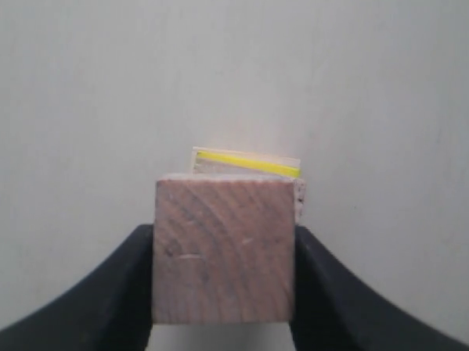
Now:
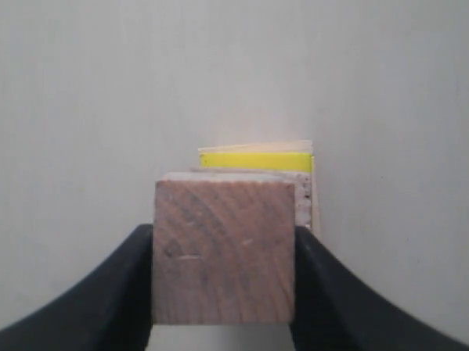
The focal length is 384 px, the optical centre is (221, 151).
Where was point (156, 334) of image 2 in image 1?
on the gripper
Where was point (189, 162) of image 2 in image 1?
[179, 158]
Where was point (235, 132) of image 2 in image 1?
[228, 138]
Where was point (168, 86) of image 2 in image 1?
[174, 81]
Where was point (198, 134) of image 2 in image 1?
[193, 132]
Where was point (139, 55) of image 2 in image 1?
[152, 46]
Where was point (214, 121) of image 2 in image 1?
[211, 124]
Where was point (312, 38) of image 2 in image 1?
[316, 66]
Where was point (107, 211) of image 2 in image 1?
[90, 189]
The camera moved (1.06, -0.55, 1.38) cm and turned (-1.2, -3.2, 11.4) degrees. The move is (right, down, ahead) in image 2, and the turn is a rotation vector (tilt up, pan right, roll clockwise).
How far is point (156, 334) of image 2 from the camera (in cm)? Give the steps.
Match in image 1: it moves with the camera, so can't triangulate
Depth ≈ 6.4 cm
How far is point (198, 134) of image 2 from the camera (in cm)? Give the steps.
Match in image 1: (193, 132)
Lens distortion: small
Without the rotation = (193, 132) rotated by (1.2, 3.2, -11.4) degrees = (210, 128)
Shift in x = 210 - 198 = 12 px
Pixels from centre = 210 - 221 = -11 px
Depth = (focal length * move right - pixels from centre * move ahead) / shift = (384 * 1.06 - (-11) * 1.38) / 12 = (407.04 - (-15.18)) / 12 = 422.22 / 12 = 35.2 cm
